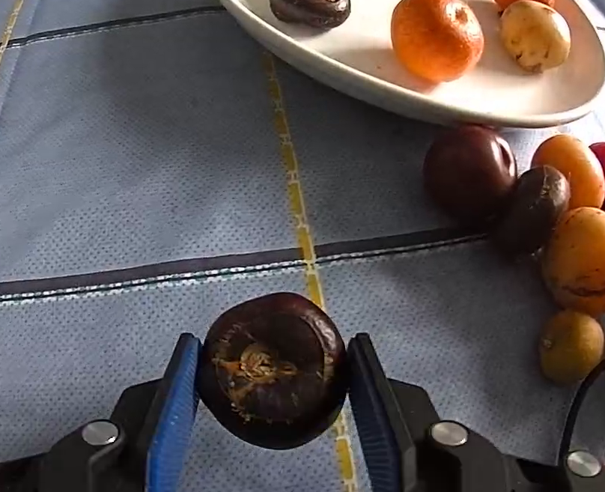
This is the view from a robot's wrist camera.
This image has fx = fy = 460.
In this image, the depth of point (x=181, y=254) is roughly 17.1 centimetres.
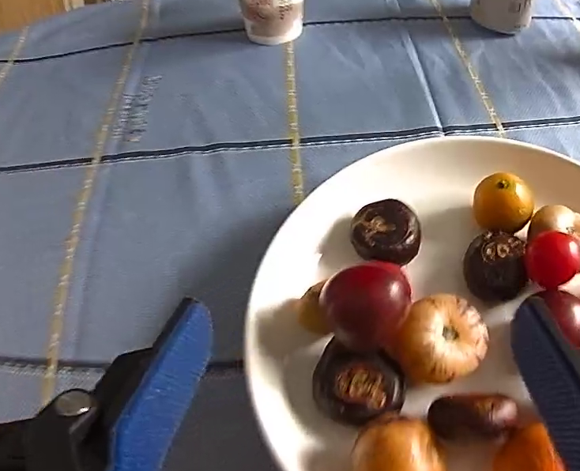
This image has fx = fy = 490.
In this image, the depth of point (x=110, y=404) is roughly 8.1 centimetres.
